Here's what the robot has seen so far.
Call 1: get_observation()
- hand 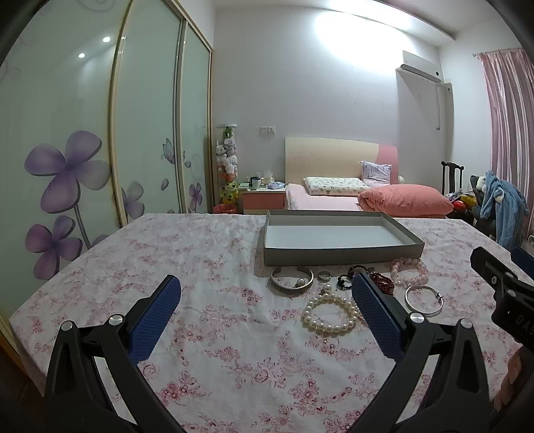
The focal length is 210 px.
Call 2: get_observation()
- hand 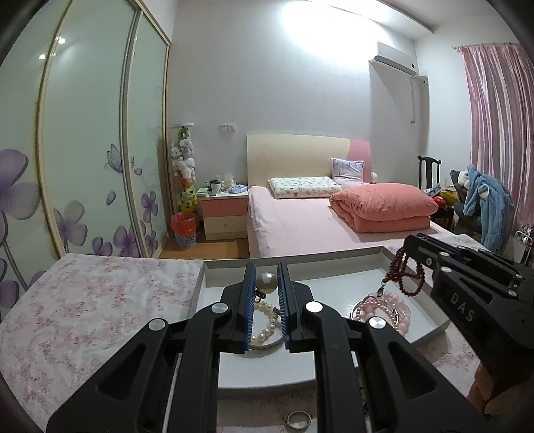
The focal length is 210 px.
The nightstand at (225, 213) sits 6.4 feet from the camera.
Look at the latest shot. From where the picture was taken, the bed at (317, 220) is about 4.4 feet away.
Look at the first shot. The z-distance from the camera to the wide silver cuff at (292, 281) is 1.0 feet.
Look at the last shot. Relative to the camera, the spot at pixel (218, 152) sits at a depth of 6.8 feet.
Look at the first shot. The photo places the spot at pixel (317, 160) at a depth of 7.4 feet.
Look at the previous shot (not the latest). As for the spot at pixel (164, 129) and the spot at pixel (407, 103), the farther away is the spot at pixel (407, 103).
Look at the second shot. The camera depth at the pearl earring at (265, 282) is 0.4 feet.
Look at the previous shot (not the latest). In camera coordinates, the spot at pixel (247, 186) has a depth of 7.0 feet.
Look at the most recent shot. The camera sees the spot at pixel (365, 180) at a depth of 7.3 feet.
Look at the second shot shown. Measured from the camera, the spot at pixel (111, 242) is 3.3 feet away.
